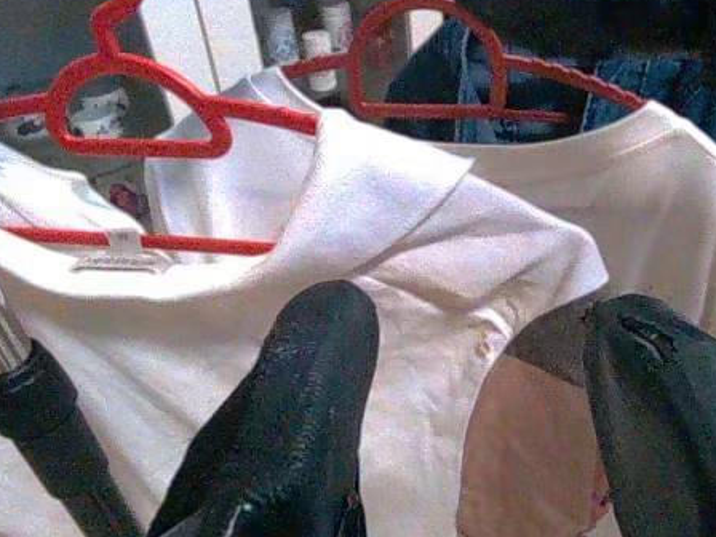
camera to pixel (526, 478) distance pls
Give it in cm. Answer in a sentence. The distance between the lens and pixel (526, 478) is 29.4 centimeters.
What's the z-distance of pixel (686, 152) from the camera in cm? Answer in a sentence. As far as I can tell, pixel (686, 152) is 29.4 centimeters from the camera.
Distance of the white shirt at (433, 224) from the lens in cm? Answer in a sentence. The white shirt at (433, 224) is at a depth of 23.9 centimeters.
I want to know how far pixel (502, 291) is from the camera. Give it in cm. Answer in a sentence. Seen from the camera, pixel (502, 291) lies at a depth of 25.6 centimeters.
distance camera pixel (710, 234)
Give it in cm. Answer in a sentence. The distance between the lens and pixel (710, 234) is 30.1 centimeters.
